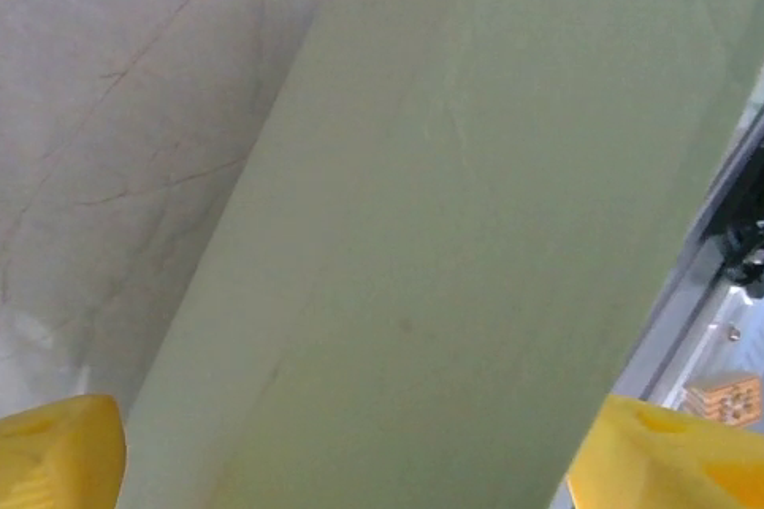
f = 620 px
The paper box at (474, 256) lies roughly 3.5 centimetres from the fingertips.
